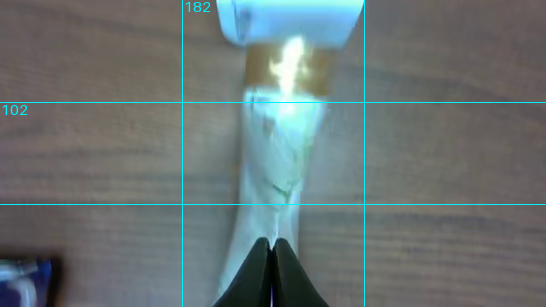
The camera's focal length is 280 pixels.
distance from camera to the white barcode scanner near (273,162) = 15cm
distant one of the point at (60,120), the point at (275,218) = The point at (60,120)
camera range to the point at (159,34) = 21cm
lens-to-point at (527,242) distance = 21cm
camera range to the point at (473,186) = 21cm
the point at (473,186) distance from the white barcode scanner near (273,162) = 17cm
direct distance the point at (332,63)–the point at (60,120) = 21cm
